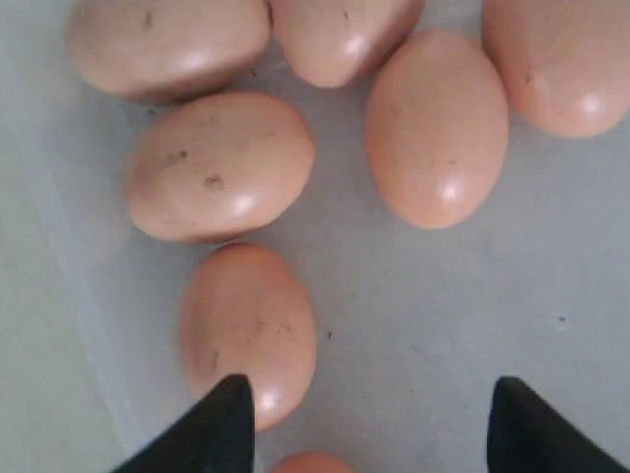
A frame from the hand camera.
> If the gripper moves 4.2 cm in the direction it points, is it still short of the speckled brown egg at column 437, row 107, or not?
yep
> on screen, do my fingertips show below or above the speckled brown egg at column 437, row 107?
below
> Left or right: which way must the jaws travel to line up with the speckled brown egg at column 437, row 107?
right
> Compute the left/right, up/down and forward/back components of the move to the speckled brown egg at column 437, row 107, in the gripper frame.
1.7 cm to the right; 5.5 cm up; 6.3 cm forward
